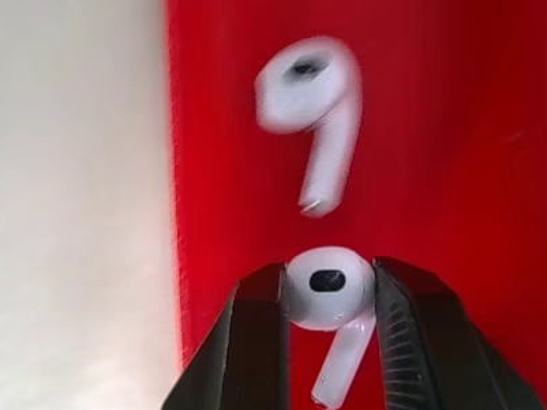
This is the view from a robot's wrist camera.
If I'm looking through this camera, how far away is the earbuds located at (328,284)? Report lengths in centimetres. A rough figure will do. Answer in JSON. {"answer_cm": 10}
What's the z-distance of the point at (239,373) from the camera? Report lengths in centimetres. A rough figure will do. Answer in JSON. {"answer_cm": 7}
If I'm looking through this camera, how far away is the point at (116,267)? Report lengths in centimetres. A rough figure will do. Answer in JSON. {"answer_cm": 13}
